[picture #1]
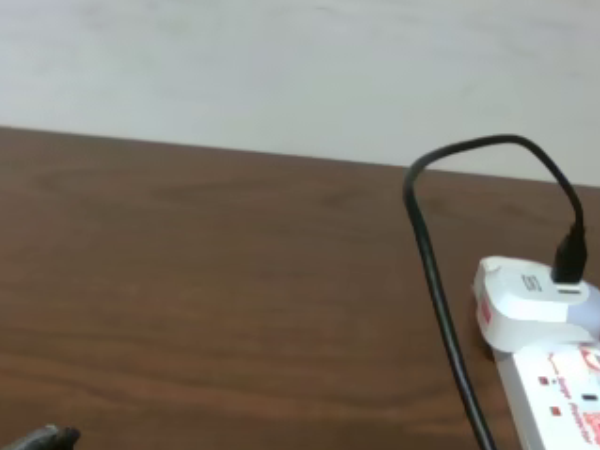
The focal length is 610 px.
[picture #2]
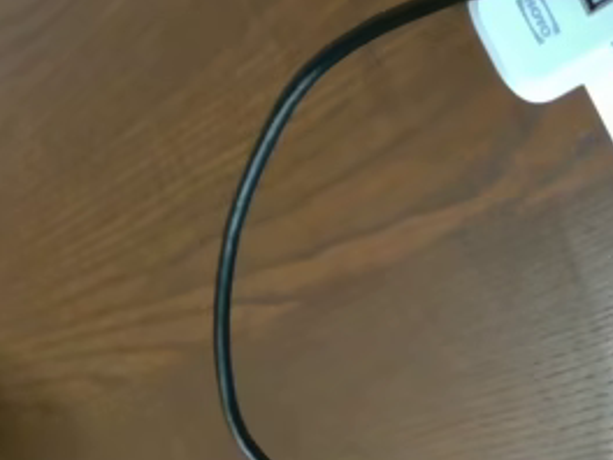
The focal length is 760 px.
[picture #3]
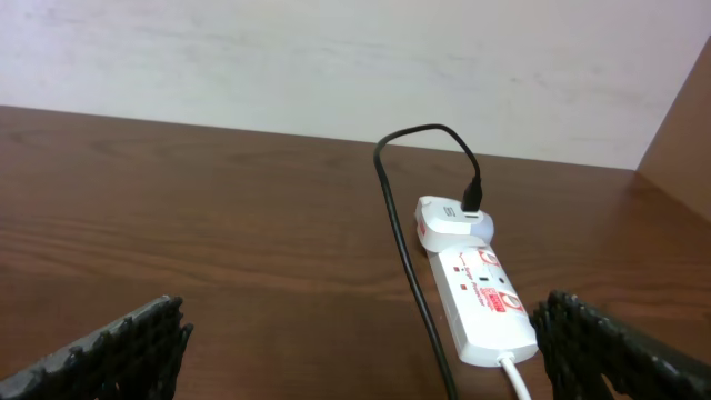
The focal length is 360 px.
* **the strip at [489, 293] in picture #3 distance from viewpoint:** 29.4 cm
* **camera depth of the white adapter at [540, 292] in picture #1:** 32.9 cm
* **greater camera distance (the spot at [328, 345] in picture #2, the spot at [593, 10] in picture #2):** The spot at [328, 345] in picture #2
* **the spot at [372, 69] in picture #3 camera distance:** 55.8 cm
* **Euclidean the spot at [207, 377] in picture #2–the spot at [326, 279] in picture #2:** 12.4 cm
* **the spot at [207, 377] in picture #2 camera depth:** 47.3 cm
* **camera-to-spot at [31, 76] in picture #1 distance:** 59.7 cm
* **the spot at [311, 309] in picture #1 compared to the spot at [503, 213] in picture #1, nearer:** The spot at [311, 309] in picture #1
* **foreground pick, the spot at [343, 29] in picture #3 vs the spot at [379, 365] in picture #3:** The spot at [379, 365] in picture #3
